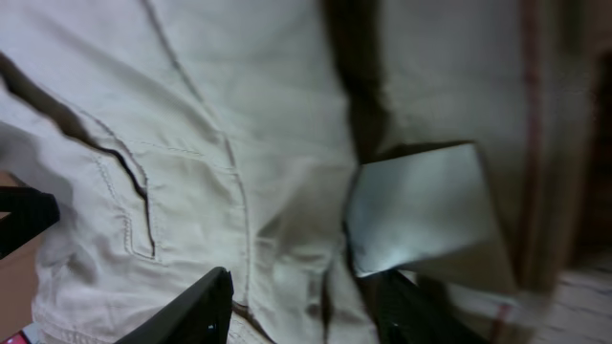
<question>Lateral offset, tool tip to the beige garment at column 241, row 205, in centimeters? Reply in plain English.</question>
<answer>The arm's lateral step to align the jaws with the beige garment at column 241, row 205 is 2.0 centimeters to the left.</answer>
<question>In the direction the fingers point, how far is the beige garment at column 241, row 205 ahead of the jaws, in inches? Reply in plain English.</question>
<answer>The forward distance from the fingertips along the gripper's axis to the beige garment at column 241, row 205 is 0.6 inches.</answer>
